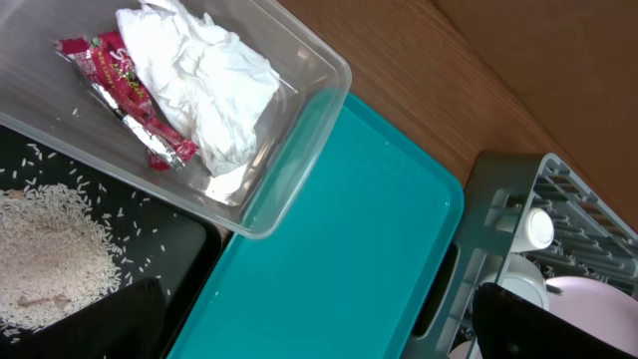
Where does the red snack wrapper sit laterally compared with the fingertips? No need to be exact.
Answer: left by 187 millimetres
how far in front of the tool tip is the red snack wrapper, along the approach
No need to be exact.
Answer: roughly 220 millimetres
